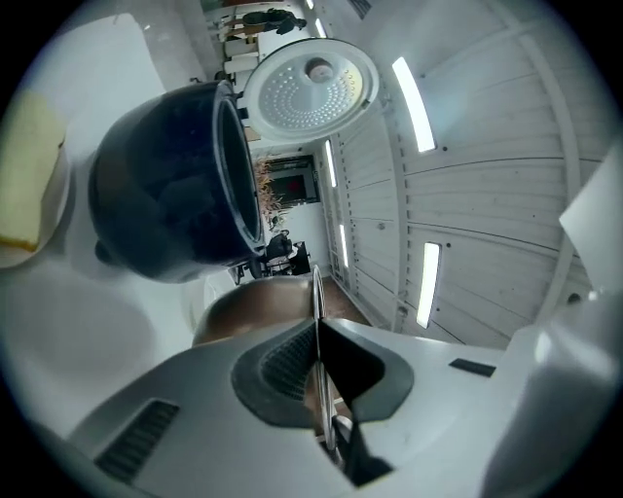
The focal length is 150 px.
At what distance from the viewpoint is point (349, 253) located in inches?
169.87

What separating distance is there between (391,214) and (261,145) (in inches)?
148.99

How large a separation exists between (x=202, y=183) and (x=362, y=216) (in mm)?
3595

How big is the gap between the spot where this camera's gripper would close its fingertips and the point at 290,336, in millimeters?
44

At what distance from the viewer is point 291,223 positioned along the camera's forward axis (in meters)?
4.877

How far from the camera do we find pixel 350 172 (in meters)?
3.372

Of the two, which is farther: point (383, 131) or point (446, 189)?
point (383, 131)

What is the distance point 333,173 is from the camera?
336.2 centimetres

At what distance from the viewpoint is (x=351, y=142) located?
114.51 inches

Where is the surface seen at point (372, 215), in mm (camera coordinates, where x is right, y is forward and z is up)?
(1216, 3005, 702)

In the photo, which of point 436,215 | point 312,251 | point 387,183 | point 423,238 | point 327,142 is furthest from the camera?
point 312,251

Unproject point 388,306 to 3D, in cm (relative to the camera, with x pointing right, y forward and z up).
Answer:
(169.5, 307.4, -136.8)

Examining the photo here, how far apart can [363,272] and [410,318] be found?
174.7 cm

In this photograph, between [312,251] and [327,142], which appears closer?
[327,142]

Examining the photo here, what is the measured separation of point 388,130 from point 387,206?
4.197ft

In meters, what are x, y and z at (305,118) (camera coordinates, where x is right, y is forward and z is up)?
(-0.025, 0.276, 0.303)

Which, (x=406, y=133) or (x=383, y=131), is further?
(x=383, y=131)

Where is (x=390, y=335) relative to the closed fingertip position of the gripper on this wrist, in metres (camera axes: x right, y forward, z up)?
(0.033, -0.041, 0.006)

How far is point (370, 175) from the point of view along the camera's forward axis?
2696 mm

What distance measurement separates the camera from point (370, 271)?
3.605m

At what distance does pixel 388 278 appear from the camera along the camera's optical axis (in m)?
2.919

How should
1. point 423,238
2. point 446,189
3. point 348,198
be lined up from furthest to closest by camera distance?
point 348,198, point 423,238, point 446,189

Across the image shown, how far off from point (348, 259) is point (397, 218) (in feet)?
7.795

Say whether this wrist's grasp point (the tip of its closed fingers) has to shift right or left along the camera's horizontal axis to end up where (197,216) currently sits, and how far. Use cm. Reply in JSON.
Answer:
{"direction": "left", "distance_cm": 11.1}

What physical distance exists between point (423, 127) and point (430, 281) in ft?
5.538

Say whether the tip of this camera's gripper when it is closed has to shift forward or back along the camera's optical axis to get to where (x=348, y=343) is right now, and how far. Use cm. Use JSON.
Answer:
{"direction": "back", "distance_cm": 4.2}

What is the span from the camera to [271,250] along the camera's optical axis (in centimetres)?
255.1
